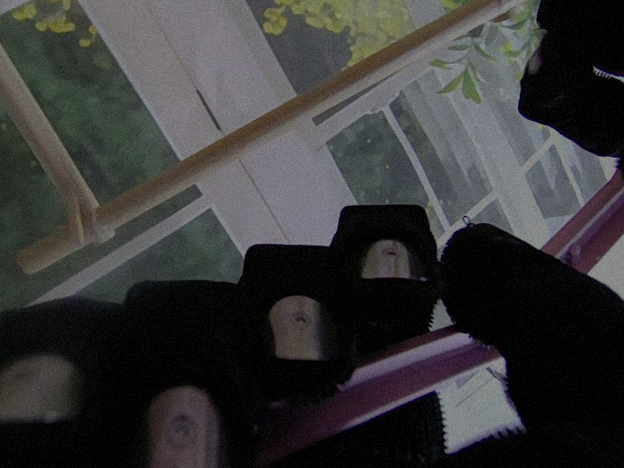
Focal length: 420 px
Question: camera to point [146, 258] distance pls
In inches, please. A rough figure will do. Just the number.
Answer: 16

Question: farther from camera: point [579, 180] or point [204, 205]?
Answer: point [579, 180]

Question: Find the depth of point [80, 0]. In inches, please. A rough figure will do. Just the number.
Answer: 13

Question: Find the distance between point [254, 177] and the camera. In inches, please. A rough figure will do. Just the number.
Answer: 17

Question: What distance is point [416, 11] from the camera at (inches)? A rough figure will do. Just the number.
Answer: 19

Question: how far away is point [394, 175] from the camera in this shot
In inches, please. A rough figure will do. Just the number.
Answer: 20

